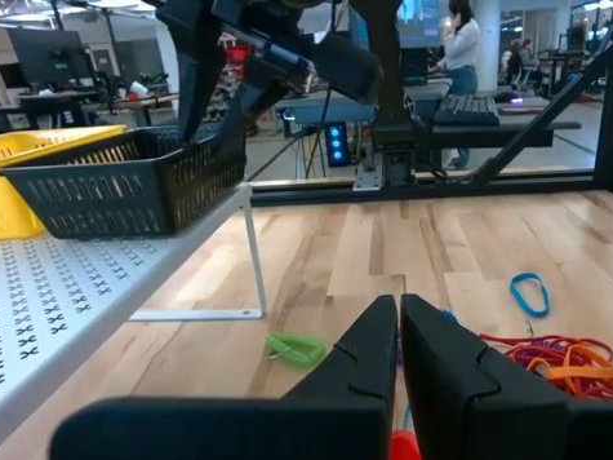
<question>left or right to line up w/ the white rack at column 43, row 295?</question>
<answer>Left.</answer>
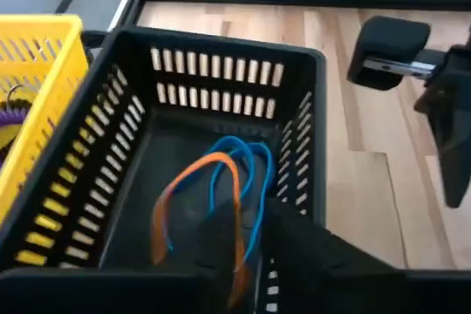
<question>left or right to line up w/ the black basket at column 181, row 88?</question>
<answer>Left.</answer>
